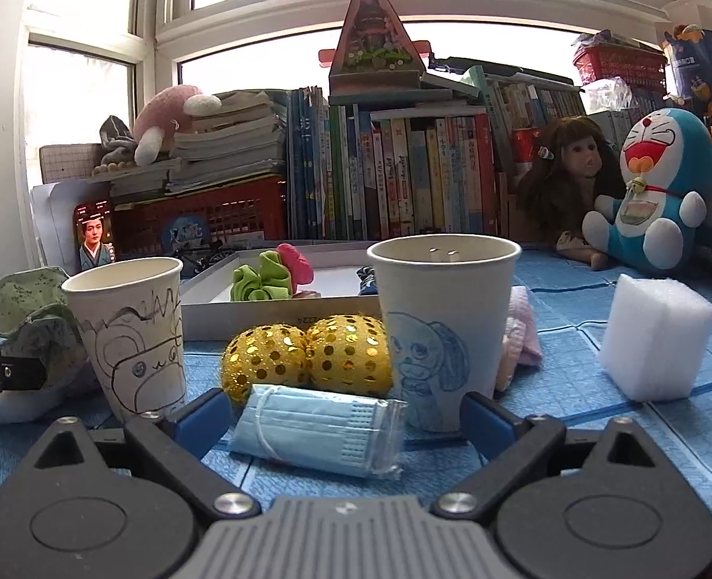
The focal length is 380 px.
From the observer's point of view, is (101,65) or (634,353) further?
(101,65)

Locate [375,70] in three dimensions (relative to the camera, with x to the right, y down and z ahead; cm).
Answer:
(3.8, -40.9, 63.9)

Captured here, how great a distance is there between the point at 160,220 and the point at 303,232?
273 mm

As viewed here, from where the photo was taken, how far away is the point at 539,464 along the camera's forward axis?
0.230 feet

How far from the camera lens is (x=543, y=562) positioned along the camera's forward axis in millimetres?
38

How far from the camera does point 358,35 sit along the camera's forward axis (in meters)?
0.64

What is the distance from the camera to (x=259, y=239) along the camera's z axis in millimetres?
631

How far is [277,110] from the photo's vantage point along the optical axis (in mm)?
603

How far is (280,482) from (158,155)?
2.060 ft

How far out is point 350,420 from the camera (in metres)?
0.16

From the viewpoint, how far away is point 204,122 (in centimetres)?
59.7

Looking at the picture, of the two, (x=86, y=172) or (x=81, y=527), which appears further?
(x=86, y=172)

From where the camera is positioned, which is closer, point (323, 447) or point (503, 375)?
point (323, 447)

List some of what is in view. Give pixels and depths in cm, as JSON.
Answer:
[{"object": "wrapped blue face mask", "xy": [318, 428], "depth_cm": 16.3}, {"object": "green scrunchie", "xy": [262, 284], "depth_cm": 34.9}, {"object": "white tray", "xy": [248, 317], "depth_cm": 30.0}, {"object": "white foam block", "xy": [654, 335], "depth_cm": 15.8}]

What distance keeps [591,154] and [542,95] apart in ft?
0.67

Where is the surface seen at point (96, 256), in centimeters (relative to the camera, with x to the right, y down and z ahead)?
(-46.3, -6.3, 57.5)

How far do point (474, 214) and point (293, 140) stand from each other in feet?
1.11

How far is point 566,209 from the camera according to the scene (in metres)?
0.51
